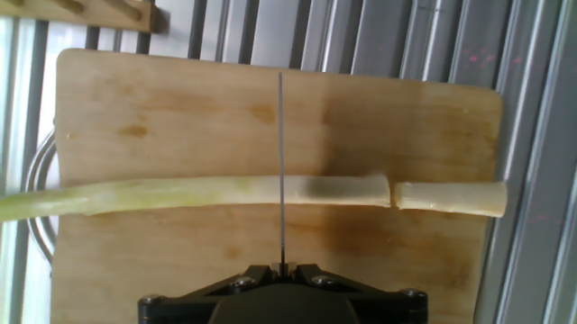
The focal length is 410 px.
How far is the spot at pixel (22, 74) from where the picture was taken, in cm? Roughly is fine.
32 cm
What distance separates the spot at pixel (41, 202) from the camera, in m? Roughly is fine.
0.30 m
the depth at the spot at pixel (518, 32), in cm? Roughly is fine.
32 cm
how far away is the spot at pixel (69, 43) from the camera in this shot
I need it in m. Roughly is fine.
0.32 m
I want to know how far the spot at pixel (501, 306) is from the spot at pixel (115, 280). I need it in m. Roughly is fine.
0.31 m
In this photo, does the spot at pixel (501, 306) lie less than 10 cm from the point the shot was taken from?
no
